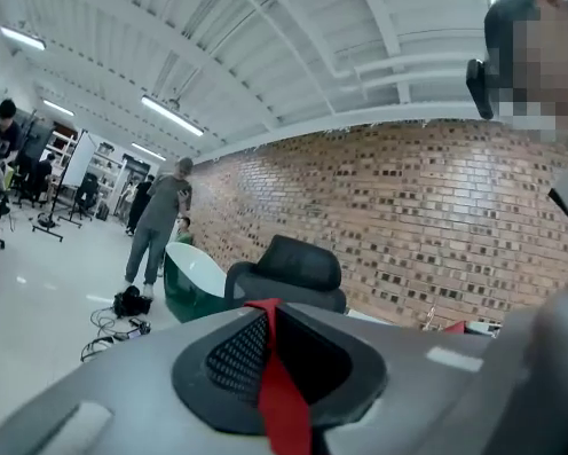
<question>the camera and the spot at pixel x=117, y=164 less than 7.2 meters apart?</question>
<answer>yep</answer>
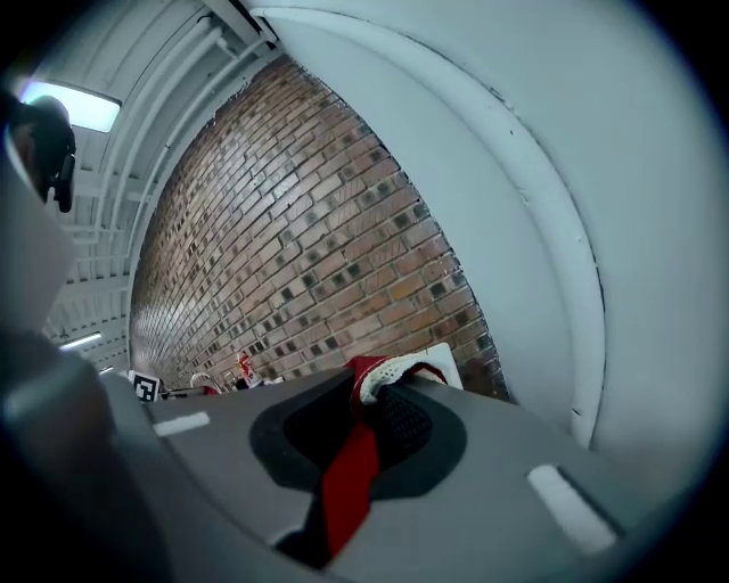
<question>the camera and the spot at pixel x=324, y=132 less than 1 meter apart?</question>
<answer>yep</answer>
